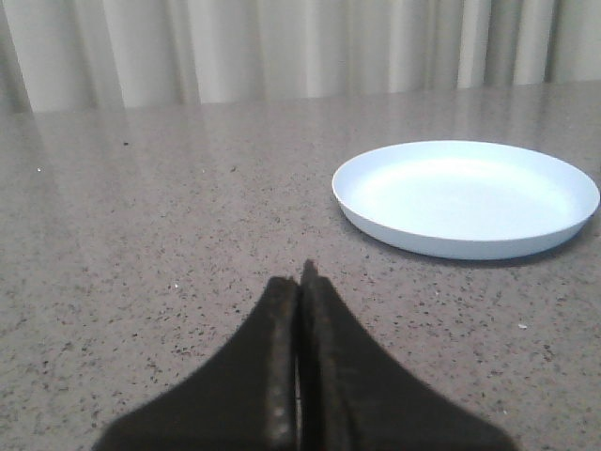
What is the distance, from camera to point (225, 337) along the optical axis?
0.233m

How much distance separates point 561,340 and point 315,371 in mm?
178

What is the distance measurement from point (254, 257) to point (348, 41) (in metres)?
0.523

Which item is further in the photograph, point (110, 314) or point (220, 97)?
point (220, 97)

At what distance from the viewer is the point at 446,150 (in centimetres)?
42.5

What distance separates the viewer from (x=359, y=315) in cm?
24.3

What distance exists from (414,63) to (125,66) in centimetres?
45.5

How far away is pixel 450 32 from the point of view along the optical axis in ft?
2.327

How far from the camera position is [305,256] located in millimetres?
298

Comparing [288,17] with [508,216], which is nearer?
[508,216]

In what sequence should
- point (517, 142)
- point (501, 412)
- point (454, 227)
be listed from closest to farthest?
point (501, 412), point (454, 227), point (517, 142)

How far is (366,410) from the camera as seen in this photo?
0.210ft

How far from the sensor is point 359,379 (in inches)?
2.87

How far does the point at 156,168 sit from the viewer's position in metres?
0.477

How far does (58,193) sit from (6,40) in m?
0.462

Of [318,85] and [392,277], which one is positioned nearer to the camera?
[392,277]

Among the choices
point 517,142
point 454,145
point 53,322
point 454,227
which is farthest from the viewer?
point 517,142

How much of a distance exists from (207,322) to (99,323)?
0.060 meters

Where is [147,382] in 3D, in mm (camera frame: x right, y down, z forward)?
(-70, 81, 210)

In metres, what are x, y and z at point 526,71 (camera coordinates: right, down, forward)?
(0.349, -0.206, 0.720)

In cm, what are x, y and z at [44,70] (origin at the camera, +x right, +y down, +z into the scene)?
(-41.0, -21.4, 74.3)

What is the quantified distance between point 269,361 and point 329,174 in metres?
0.361

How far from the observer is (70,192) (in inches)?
17.04
